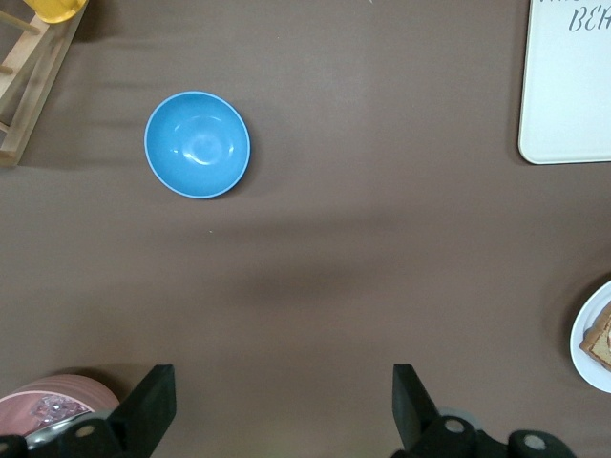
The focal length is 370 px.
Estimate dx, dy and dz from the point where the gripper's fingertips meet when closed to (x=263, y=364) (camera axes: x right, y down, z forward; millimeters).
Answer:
(-63, 152, 441)

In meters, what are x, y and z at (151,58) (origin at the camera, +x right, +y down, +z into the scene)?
(-0.212, -0.235, 0.494)

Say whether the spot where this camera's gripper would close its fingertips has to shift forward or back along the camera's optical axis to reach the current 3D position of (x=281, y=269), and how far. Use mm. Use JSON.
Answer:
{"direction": "forward", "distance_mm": 404}

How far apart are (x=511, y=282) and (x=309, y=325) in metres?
0.330

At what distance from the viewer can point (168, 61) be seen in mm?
495

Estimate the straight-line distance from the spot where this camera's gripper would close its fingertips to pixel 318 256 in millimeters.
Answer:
404

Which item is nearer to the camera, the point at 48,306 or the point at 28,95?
the point at 28,95

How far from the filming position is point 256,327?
589mm

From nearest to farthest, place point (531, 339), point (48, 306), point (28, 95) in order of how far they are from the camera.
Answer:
point (28, 95) < point (48, 306) < point (531, 339)

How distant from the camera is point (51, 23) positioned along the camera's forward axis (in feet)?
1.434

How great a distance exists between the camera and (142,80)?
50.0cm

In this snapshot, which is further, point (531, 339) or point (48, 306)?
point (531, 339)

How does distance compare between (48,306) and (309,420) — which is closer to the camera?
(48,306)

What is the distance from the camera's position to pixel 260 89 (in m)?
0.508

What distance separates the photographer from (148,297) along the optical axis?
1.873 ft

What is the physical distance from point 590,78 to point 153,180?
0.640 metres

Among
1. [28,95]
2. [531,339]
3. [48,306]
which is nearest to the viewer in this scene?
[28,95]

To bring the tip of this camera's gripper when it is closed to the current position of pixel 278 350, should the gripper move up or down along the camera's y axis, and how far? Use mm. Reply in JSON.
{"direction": "down", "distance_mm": 128}

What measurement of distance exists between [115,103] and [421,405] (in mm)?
544

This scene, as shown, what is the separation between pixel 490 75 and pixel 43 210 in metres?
0.669

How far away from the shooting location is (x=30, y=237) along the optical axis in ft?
1.781

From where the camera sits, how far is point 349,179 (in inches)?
21.31

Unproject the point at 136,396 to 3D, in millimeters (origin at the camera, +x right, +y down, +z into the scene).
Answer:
(-58, 54, 122)

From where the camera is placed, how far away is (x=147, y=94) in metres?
0.504

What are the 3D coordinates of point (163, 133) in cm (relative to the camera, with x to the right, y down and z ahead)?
(-19.2, -13.3, 48.8)

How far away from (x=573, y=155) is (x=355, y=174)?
0.326 meters

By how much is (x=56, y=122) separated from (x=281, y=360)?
482 millimetres
